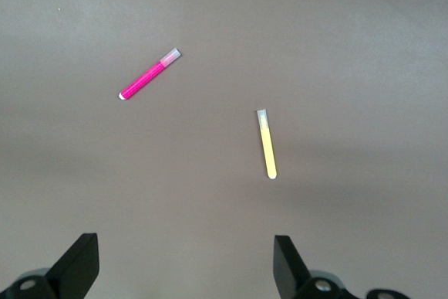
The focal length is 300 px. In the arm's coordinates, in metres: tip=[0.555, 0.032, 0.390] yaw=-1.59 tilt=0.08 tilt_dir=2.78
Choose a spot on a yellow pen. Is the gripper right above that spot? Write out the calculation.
Yellow pen: at (261, 113)
Going straight down, the gripper lands at: (207, 124)
Gap right in the picture: about 0.100 m
Gap up in the picture: about 0.020 m
Picture right, in the arm's axes = (cos(yaw), sin(yaw)) = (cos(-1.59), sin(-1.59)) = (-0.019, -1.000)
Picture up, in the arm's axes = (-sin(yaw), cos(yaw)) = (1.000, -0.019)
Move = gap right * picture right + gap up * picture up = 0.100 * (-0.019, -1.000) + 0.020 * (1.000, -0.019) = (0.018, -0.100) m
Goal = tip + move = (0.555, 0.032) + (0.018, -0.100) = (0.573, -0.068) m
Distance to move = sqrt(0.018^2 + (-0.100)^2) = 0.102 m
Lined up (within 0.02 m)? 0.102 >= 0.02, so no
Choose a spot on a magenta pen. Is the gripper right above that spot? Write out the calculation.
Magenta pen: at (143, 79)
Going straight down, the gripper lands at: (207, 124)
Gap right in the picture: about -0.112 m
Gap up in the picture: about 0.083 m
Picture right, in the arm's axes = (cos(yaw), sin(yaw)) = (cos(-1.59), sin(-1.59)) = (-0.019, -1.000)
Picture up, in the arm's axes = (-sin(yaw), cos(yaw)) = (1.000, -0.019)
Move = gap right * picture right + gap up * picture up = -0.112 * (-0.019, -1.000) + 0.083 * (1.000, -0.019) = (0.085, 0.110) m
Goal = tip + move = (0.555, 0.032) + (0.085, 0.110) = (0.640, 0.142) m
Distance to move = sqrt(0.085^2 + 0.110^2) = 0.139 m
Lined up (within 0.02 m)? 0.139 >= 0.02, so no
